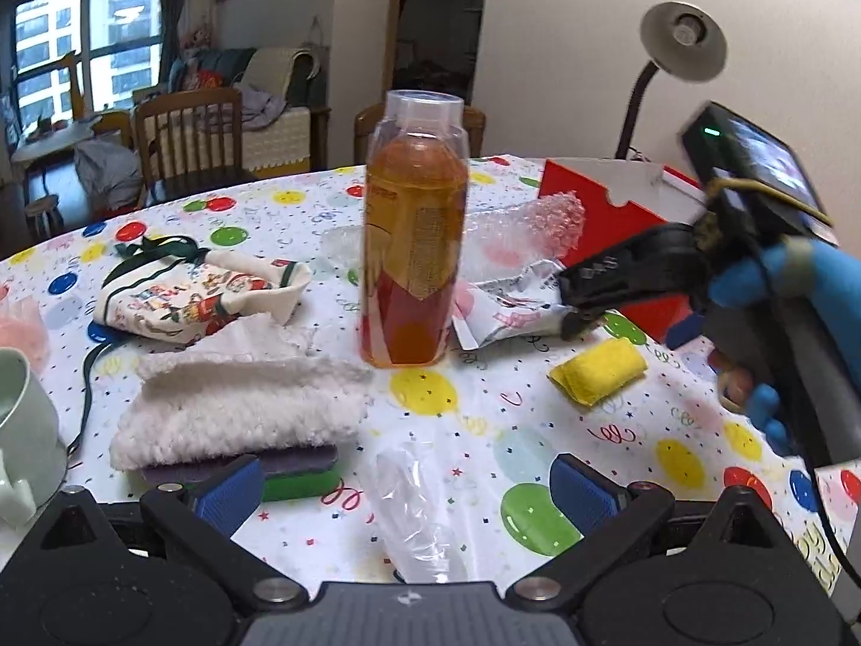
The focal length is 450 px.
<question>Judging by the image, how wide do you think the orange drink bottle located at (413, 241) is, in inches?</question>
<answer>2.4 inches</answer>
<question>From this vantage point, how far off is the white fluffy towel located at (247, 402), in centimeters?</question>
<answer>22.4 centimeters</answer>
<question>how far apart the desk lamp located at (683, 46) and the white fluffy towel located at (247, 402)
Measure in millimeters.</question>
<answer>746 millimeters</answer>
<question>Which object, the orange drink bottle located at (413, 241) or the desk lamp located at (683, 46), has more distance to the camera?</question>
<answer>the desk lamp</answer>
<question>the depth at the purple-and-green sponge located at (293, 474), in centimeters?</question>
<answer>21.6 centimeters</answer>
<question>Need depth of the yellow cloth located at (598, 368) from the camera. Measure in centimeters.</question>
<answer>30.8 centimeters</answer>
